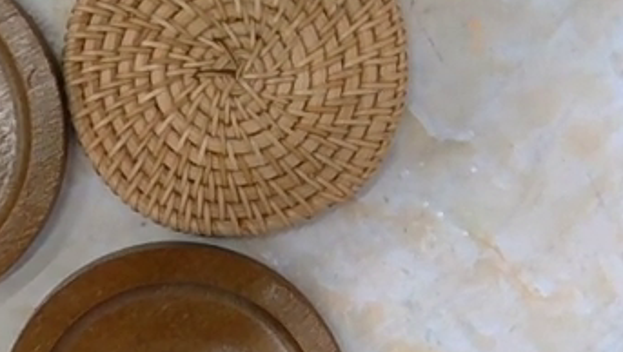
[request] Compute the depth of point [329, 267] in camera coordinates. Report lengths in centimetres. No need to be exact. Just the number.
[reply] 25
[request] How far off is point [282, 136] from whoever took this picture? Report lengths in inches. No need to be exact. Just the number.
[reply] 9
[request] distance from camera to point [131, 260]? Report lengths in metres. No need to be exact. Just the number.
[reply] 0.23
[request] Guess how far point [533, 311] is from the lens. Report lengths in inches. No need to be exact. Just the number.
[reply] 10
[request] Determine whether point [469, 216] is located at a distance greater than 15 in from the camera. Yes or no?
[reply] no
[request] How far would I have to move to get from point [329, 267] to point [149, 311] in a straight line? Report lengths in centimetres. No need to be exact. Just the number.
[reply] 6
